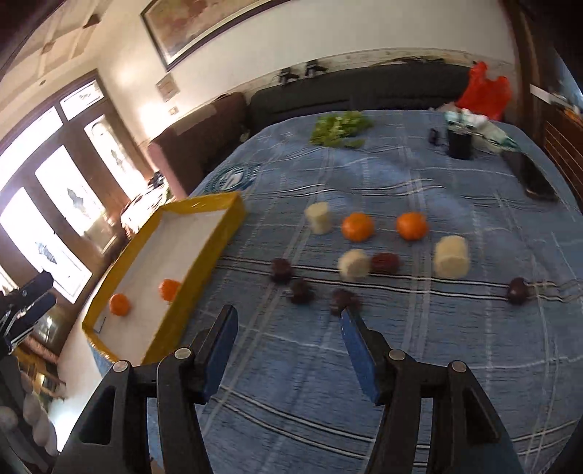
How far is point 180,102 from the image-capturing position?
6.180 ft

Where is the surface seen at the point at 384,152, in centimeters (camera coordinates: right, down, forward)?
(18.3, -18.8, 37.0)

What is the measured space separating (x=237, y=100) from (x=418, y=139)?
1.74 meters

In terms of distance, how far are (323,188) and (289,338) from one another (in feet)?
0.79

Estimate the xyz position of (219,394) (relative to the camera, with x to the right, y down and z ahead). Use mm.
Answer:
(-68, 141, 181)

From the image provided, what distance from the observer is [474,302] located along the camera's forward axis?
0.511ft

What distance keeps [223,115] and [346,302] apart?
5.843ft

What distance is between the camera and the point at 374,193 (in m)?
0.31

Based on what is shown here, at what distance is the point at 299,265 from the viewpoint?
265 millimetres

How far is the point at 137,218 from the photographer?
1987 millimetres

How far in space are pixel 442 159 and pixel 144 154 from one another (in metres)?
3.69

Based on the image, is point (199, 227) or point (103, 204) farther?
point (103, 204)

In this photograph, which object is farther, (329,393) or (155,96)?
(155,96)

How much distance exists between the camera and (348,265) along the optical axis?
21.3cm

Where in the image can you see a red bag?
[484,91]

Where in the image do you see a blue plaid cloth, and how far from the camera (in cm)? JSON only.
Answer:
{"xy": [452, 331], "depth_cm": 15.0}

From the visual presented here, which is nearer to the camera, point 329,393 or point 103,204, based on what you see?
point 329,393

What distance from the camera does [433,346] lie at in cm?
15.0

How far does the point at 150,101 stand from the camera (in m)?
1.94
